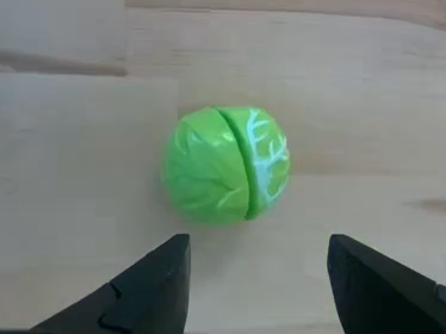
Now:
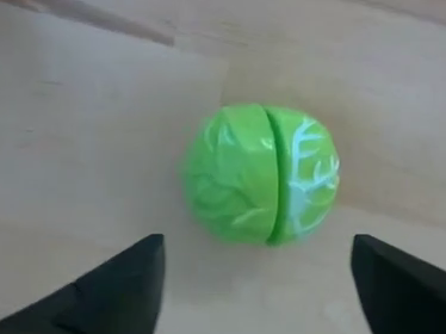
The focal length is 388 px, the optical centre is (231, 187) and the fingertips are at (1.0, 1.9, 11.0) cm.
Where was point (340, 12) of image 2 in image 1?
[257, 21]
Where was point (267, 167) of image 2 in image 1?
[233, 155]
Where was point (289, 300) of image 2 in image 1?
[272, 264]
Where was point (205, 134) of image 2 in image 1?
[175, 141]
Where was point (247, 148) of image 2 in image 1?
[213, 144]
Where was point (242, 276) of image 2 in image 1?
[231, 251]
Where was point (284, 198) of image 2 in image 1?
[252, 176]
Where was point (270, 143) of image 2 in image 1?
[230, 136]
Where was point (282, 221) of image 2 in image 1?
[254, 195]
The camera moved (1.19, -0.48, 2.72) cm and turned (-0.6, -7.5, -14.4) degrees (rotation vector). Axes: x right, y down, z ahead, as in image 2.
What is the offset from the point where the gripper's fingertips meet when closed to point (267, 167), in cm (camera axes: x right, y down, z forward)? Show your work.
Same point in image 1: (233, 155)
Lens distortion: small
With the camera's turn undone = (233, 155) rotated by (0.6, 7.5, 14.4) degrees = (292, 159)
Shift in x = 292 - 267 = 25 px
Pixels from centre = 292 - 231 = 61 px
Depth = (focal length * move right - pixels from centre * move ahead) / shift = (388 * 1.19 - 61 * 2.72) / 25 = (461.72 - 165.92) / 25 = 295.8 / 25 = 11.8 cm
Right of the camera = (x - centre x) * depth / focal length = (267 - 231) * 11.8 / 388 = 1.1 cm
Down from the camera = (y - centre y) * depth / focal length = (167 - 187) * 11.8 / 388 = -0.6 cm
From the fingertips = (right, down, depth) - fingertips = (1.1, -0.6, 11.8) - (1.0, 1.9, 11.0) = (0.1, -2.5, 0.8) cm
Would closing now pinch that exact spot? no
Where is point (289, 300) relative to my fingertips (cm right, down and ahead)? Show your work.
Same point in image 1: (272, 264)
Lens distortion: small
With the camera's turn undone = (272, 264) rotated by (0.6, 7.5, 14.4) degrees = (303, 276)
Shift in y = 276 - 300 = -24 px
Pixels from centre = 276 - 187 = 89 px
Depth = (focal length * move down - pixels from centre * move ahead) / shift = (388 * (-0.48) - 89 * 2.72) / (-24) = (-186.24 - 242.08) / (-24) = -428.32 / (-24) = 17.8 cm
Right of the camera = (x - centre x) * depth / focal length = (289 - 231) * 17.8 / 388 = 2.7 cm
Down from the camera = (y - centre y) * depth / focal length = (300 - 187) * 17.8 / 388 = 5.2 cm
From the fingertips = (right, down, depth) - fingertips = (2.7, 5.2, 17.8) - (1.0, 1.9, 11.0) = (1.7, 3.3, 6.8) cm
Would closing now pinch that exact spot? no
